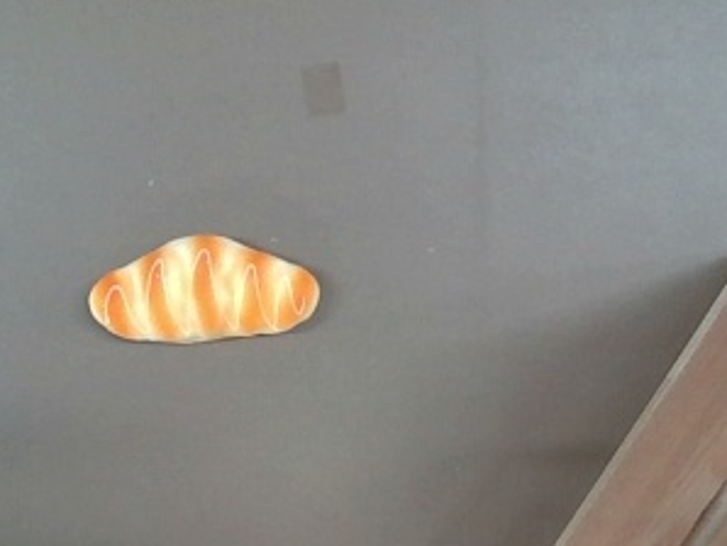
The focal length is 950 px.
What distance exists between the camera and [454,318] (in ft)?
1.94

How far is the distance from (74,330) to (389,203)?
208 mm

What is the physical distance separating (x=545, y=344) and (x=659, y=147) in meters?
0.14

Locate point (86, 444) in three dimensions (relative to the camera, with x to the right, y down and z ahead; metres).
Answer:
(-0.174, 0.108, 0.582)

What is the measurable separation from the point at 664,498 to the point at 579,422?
3.94 inches

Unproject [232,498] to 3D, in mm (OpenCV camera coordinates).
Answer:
(-83, 144, 587)

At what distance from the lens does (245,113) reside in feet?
1.91

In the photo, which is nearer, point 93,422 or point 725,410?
point 725,410

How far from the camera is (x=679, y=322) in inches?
23.47

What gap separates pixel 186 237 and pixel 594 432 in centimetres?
28.1

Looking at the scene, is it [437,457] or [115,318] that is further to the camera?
[437,457]

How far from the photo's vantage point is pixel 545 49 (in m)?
0.59

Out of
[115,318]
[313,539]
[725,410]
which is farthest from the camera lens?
[313,539]

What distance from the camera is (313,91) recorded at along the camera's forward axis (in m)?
0.58

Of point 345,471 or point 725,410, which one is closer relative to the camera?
point 725,410

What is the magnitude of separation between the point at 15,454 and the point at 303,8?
1.062 ft

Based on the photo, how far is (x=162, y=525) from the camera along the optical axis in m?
0.58

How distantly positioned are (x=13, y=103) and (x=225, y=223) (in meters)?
0.14

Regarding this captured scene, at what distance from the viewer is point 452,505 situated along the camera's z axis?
0.59 metres

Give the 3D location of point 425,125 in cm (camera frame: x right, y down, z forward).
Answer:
(3.7, -8.6, 58.6)

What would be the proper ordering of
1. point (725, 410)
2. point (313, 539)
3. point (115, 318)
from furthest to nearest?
point (313, 539) → point (115, 318) → point (725, 410)

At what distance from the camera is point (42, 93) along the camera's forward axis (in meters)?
0.57

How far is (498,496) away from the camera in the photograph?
0.59 metres
